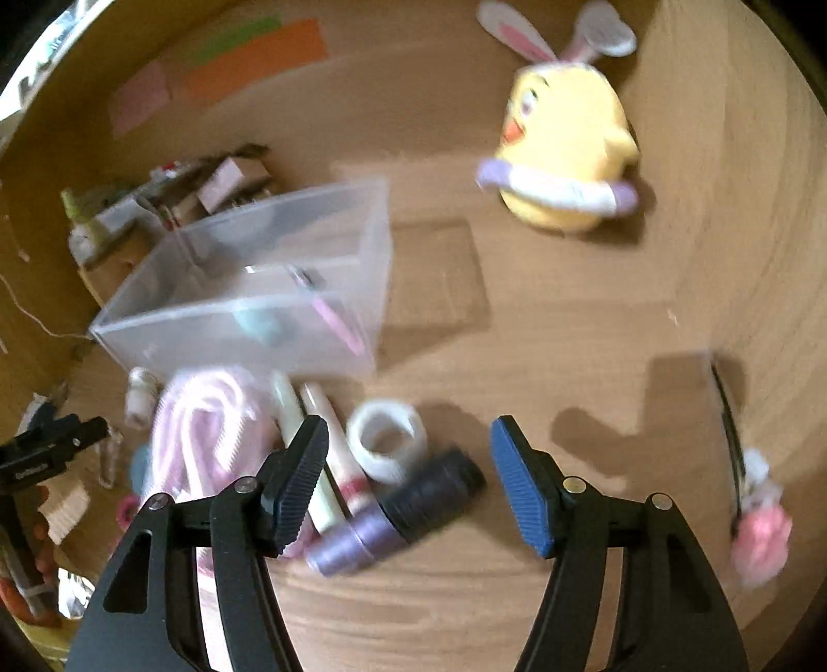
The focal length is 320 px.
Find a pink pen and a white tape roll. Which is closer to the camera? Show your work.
Pink pen: pixel (351, 482), depth ≈ 14.4 cm
White tape roll: pixel (380, 421), depth ≈ 16.4 cm
Depths: 14.4 < 16.4
Answer: pink pen
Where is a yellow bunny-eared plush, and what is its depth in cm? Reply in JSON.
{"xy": [567, 127], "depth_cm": 19.4}
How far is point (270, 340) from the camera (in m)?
0.181
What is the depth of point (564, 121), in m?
0.193
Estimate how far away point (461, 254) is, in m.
0.287
